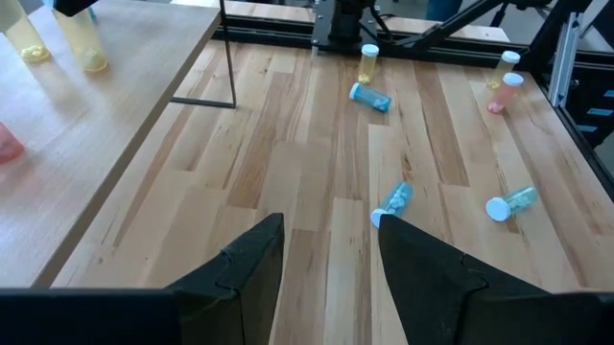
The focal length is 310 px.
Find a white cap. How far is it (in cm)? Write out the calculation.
Position in the image: (497, 207)
Edges: (489, 200), (506, 217)
Size in pixels = √((506 − 489)² + (217 − 200)²) = 24 px
Actual size ≈ 2.7 cm
Distance = focal length × actual size / size in pixels = 310 × 2.7 / 24 = 34.9 cm
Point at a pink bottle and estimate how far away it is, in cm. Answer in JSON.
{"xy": [512, 78], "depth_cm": 46.1}
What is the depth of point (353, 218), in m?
0.361
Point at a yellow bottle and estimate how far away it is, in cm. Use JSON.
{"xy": [17, 29], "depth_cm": 26.8}
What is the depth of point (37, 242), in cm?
16.7
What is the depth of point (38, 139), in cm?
21.8
